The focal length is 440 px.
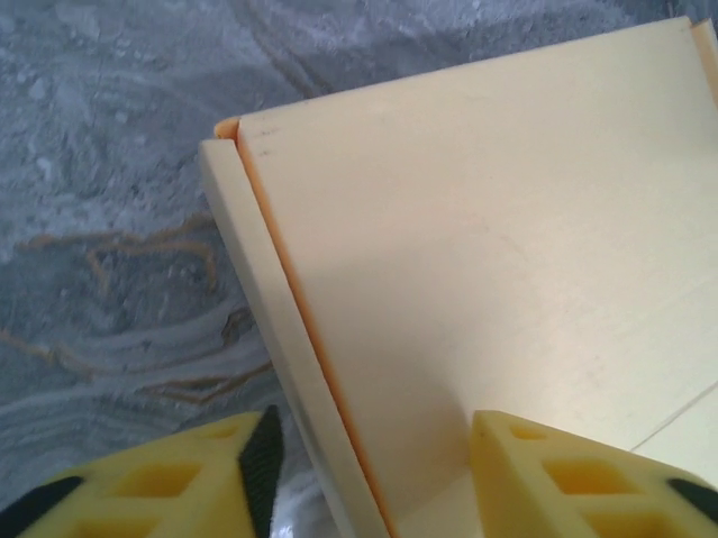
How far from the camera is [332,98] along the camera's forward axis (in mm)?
86

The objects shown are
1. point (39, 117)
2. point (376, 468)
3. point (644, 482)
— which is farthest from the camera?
point (39, 117)

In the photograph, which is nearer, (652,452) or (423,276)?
(423,276)

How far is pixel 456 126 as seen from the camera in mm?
96

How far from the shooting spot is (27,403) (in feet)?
0.326

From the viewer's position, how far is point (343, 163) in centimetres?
8.5

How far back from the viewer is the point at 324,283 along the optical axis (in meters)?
0.082

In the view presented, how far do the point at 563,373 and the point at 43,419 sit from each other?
0.120m

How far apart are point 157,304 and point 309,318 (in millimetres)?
51

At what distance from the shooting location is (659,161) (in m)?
0.120

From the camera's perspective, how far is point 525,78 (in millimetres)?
105

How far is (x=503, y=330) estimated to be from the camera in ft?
0.315

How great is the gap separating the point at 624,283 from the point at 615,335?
14 mm

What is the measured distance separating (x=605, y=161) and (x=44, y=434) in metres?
0.151

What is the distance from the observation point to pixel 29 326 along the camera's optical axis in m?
0.101

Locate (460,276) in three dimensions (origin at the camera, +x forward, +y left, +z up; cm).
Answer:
(9.3, -2.1, -0.2)

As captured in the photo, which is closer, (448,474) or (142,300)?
(448,474)

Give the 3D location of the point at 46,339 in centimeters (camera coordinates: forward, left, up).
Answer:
(10.2, 7.2, -1.6)

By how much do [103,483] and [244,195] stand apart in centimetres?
4.9

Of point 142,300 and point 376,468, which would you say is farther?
point 142,300

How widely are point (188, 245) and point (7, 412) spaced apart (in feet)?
0.176

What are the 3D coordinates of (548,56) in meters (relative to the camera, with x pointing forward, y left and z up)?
(0.108, -0.047, 0.053)

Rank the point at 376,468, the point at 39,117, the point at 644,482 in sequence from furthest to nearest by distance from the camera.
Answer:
the point at 39,117 > the point at 376,468 > the point at 644,482
